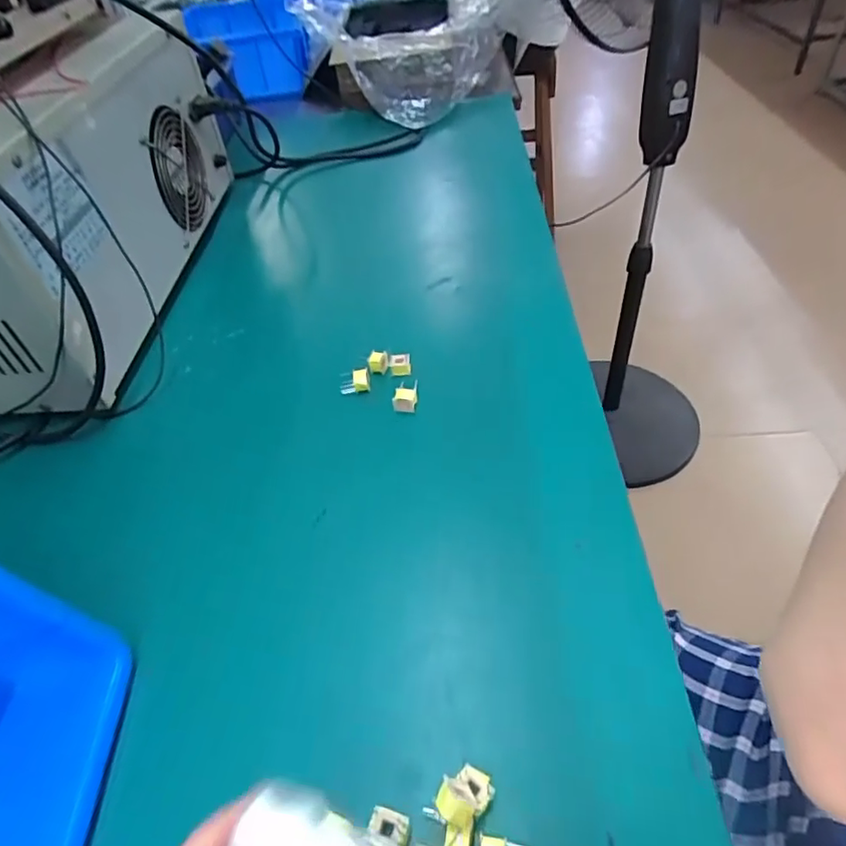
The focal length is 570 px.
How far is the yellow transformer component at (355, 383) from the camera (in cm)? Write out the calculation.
Opposite edges: (340, 387), (370, 387)
Actual span: about 2.4 cm
Span in pixels = 370 - 340 = 30 px
Depth = focal length * actual span / span in pixels = 570 * 2.4 / 30 = 45.6 cm
